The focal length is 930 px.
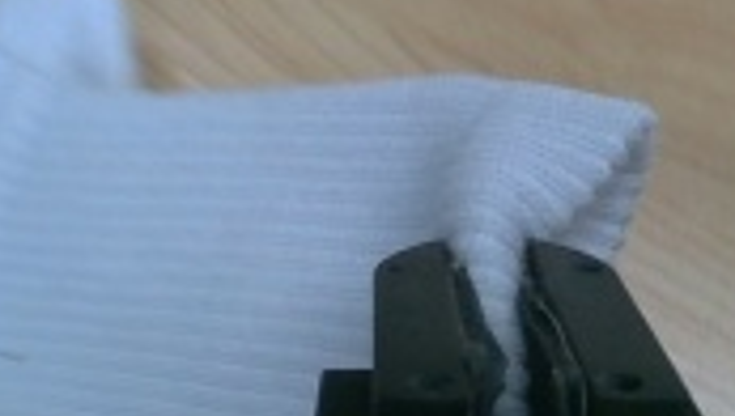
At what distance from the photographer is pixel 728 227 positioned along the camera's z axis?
0.16 meters

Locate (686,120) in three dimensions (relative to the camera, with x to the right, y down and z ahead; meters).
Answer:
(0.058, -0.016, 0.168)

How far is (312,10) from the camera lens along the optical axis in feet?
0.61

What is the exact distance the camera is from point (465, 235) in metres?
0.12

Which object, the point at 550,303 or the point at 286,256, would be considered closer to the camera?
the point at 550,303

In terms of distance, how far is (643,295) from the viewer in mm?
157

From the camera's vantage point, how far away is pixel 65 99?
17.6 cm

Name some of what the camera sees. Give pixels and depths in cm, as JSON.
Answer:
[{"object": "sock", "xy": [61, 316], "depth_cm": 15.7}]

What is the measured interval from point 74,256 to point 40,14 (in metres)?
0.06

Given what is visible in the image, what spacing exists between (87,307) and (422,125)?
6.4 cm

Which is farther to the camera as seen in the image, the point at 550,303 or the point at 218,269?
the point at 218,269

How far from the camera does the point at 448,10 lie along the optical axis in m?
0.18

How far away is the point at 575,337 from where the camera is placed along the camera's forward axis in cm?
8.2

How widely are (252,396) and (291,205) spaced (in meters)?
0.03

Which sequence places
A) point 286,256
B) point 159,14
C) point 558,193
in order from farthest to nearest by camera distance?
1. point 159,14
2. point 286,256
3. point 558,193

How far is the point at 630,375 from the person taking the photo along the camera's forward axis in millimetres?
76

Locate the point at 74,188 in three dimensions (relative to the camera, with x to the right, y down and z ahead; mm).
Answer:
(-52, -3, 167)

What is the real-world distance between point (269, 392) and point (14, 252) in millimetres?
61
